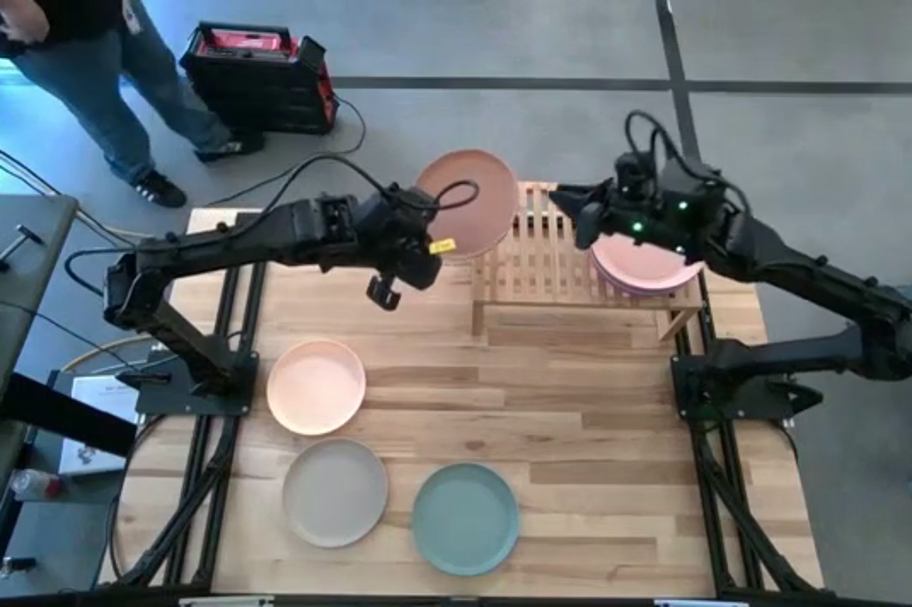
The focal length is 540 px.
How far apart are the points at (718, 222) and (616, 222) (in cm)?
12.5
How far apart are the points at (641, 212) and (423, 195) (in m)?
0.29
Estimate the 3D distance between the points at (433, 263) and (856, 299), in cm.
51.7
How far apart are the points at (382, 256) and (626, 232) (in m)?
0.33
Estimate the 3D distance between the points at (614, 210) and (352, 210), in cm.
34.4
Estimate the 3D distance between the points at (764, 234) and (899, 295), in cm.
17.0
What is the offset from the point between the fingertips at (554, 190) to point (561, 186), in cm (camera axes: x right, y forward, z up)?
1.1, 0.5, 0.6
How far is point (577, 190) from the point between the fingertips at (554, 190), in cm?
3.2
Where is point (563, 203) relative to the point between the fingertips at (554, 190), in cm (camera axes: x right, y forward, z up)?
0.7, -2.4, -2.4
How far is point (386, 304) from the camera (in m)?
0.81
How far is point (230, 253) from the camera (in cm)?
64.4
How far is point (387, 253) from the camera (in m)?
0.74
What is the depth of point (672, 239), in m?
0.69
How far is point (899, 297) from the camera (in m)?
0.65
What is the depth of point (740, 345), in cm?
89.6
